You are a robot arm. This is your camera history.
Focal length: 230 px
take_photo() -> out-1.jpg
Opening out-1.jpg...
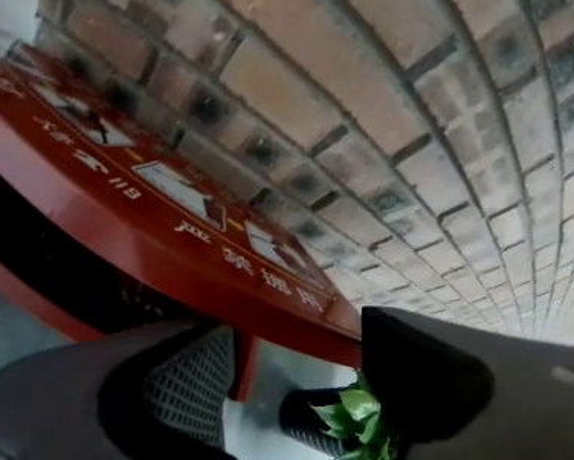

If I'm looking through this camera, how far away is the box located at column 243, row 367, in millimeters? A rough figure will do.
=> About 167 millimeters.
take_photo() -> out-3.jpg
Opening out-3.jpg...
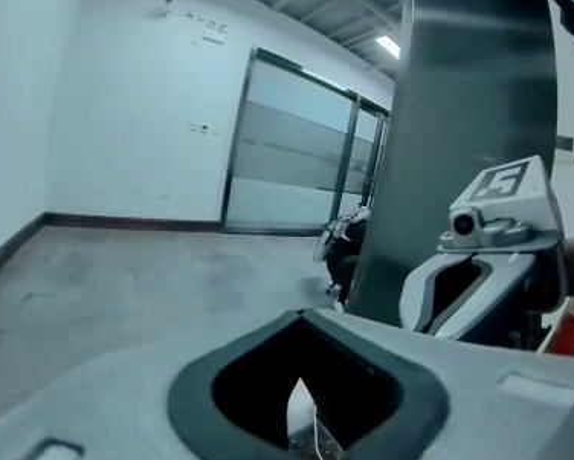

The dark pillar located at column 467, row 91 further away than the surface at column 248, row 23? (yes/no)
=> No.
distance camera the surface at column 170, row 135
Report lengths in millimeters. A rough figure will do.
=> About 2431 millimeters.
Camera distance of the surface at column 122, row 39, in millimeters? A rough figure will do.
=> About 1757 millimeters.
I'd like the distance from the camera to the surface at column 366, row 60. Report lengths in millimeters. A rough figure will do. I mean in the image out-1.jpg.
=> About 146 millimeters.
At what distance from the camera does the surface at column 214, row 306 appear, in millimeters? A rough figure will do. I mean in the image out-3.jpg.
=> About 1688 millimeters.
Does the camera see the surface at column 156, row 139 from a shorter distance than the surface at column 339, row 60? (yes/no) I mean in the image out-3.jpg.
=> Yes.
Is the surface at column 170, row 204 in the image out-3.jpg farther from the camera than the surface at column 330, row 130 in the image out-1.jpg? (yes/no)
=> Yes.
